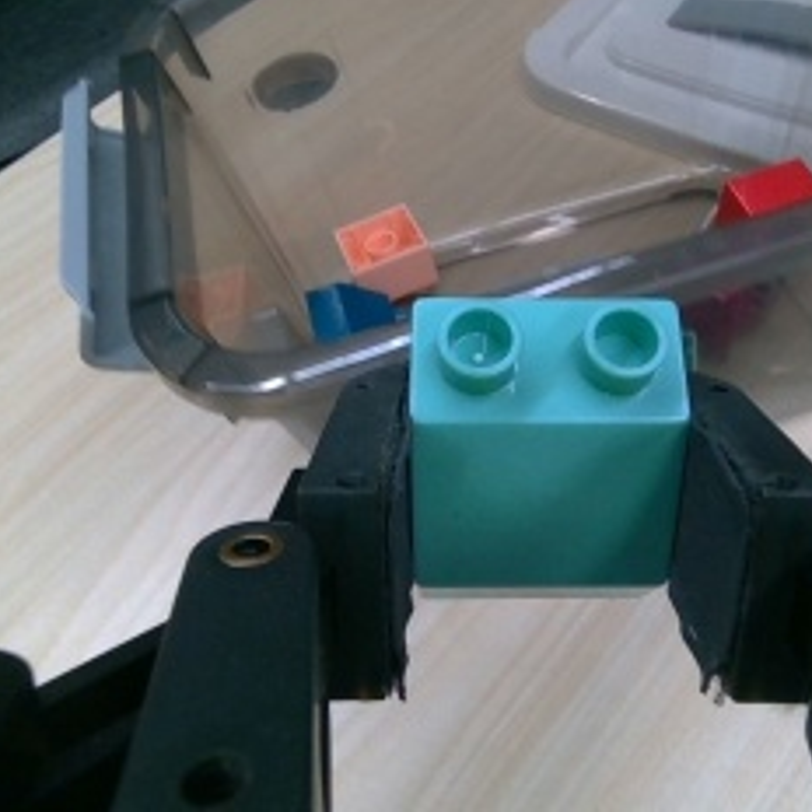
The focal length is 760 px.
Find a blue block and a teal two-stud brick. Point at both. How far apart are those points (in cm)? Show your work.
Blue block: at (351, 309), depth: about 27.7 cm
Teal two-stud brick: at (547, 376), depth: about 9.3 cm
Gap in the image plane: about 6.0 cm
Depth gap = 27.7 - 9.3 = 18.4 cm
Straight-line distance = sqrt(gap in the image plane^2 + depth gap^2) = sqrt(6.0^2 + 18.4^2) = 19.4 cm
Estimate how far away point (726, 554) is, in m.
0.079
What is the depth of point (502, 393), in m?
0.092
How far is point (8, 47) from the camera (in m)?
1.609
